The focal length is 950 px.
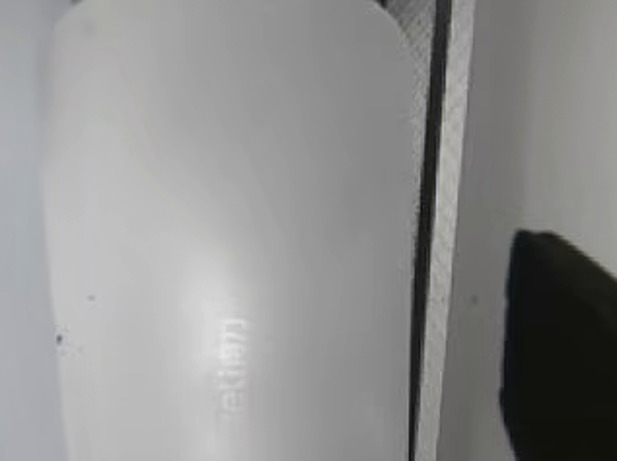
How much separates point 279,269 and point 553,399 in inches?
3.74

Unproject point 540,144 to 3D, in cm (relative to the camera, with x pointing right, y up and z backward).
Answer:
(4.9, 1.8, -20.6)

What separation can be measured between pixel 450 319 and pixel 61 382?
0.087 m

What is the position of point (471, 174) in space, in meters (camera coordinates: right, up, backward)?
(0.035, 0.012, -0.209)

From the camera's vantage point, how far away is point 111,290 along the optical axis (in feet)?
0.646

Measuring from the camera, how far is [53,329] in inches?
8.37

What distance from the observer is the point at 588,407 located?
0.100m

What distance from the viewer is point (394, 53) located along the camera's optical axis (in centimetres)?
18.7

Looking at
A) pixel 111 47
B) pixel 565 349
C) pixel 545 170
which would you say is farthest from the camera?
pixel 545 170

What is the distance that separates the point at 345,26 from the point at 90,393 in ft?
0.311

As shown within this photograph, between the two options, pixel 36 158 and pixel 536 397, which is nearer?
pixel 536 397

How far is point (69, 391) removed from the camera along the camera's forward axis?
209 mm

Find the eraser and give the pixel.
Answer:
(232, 316)

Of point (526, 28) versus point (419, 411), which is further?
point (419, 411)

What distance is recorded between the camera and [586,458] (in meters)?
0.102

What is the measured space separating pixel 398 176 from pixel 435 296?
0.037 m

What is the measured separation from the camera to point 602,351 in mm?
96

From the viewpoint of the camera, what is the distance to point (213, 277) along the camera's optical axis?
196 mm
